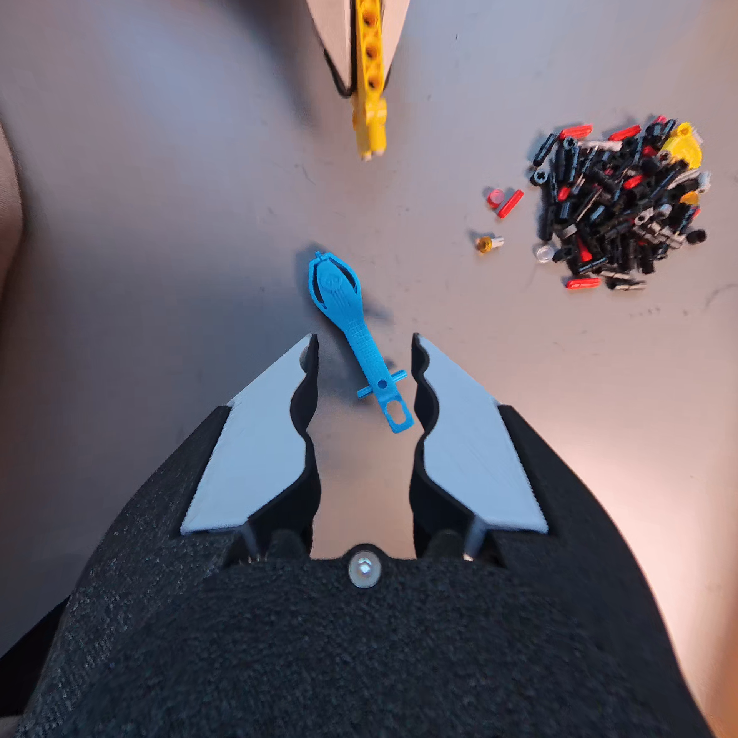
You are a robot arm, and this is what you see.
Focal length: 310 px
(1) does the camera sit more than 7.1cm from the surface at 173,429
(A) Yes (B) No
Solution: A
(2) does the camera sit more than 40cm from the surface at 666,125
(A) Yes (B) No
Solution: B
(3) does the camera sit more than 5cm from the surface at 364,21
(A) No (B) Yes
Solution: B
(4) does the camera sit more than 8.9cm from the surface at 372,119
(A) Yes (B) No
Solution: A
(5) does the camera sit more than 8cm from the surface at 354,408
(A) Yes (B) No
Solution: A
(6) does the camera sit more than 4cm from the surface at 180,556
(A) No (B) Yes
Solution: B
